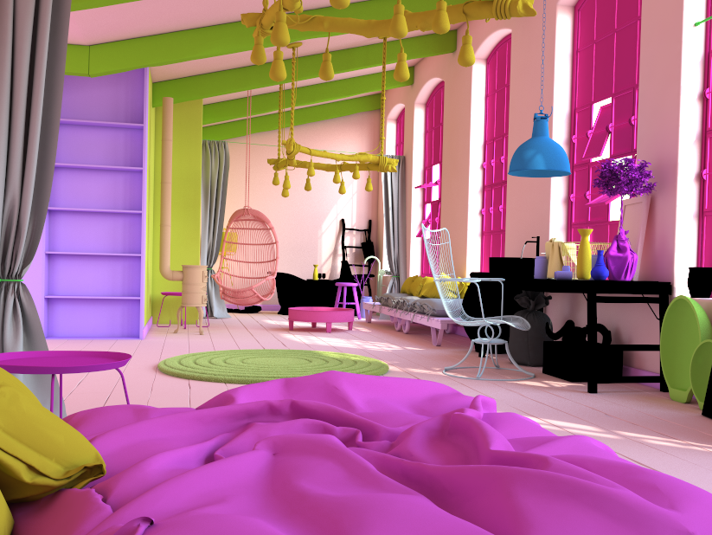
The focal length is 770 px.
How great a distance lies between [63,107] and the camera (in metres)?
8.50

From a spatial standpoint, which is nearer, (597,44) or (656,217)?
(656,217)

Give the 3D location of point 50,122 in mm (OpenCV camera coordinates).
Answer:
(-1571, -745, 4023)

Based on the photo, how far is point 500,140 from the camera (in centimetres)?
946

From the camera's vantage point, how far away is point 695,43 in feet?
18.6

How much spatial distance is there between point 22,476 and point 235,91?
28.6 feet

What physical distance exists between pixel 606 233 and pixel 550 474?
19.0 ft

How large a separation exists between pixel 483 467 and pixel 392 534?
1.15 ft

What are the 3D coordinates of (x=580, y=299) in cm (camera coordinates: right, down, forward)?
(206, 30, 699)

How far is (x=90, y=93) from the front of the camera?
855cm

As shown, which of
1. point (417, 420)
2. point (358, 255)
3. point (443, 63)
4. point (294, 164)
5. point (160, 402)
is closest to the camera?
point (417, 420)

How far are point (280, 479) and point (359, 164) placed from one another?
856cm

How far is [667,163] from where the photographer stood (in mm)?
5756

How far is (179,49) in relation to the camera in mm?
7749

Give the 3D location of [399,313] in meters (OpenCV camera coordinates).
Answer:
(0.57, 0.60, 9.98)

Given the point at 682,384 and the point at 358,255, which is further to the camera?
the point at 358,255

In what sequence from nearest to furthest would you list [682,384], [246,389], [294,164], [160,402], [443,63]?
[246,389] < [160,402] < [682,384] < [294,164] < [443,63]

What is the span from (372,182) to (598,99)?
7.67m

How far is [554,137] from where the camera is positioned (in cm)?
764

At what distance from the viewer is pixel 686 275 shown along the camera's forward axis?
566 cm

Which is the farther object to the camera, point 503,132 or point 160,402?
point 503,132

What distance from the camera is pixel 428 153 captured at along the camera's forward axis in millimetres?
12327

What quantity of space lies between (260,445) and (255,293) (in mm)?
8247
